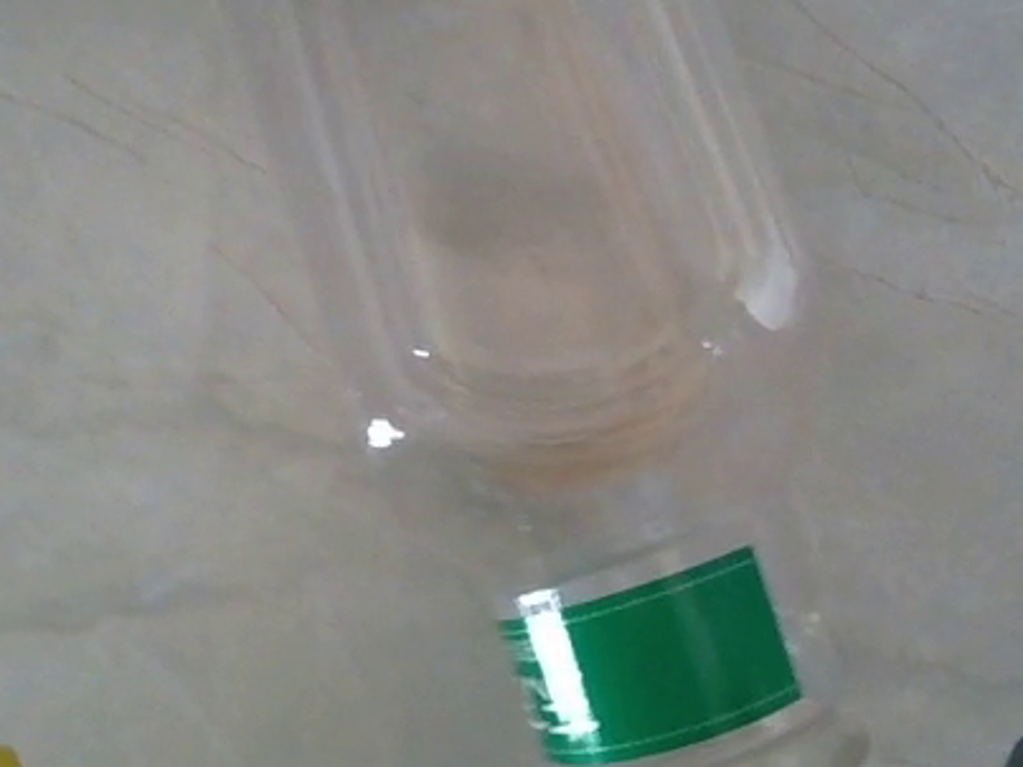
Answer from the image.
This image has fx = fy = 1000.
**Question:** Please work out how wide the green label is. (Unit: centimetres)
**Answer:** 2 cm

**Question:** longest dimension the green label
Options: 3 cm | 2 cm | 1 cm
**Answer:** 3 cm

**Question:** Give me the range from the camera to the green label.
Options: 16 cm | 11 cm
**Answer:** 11 cm

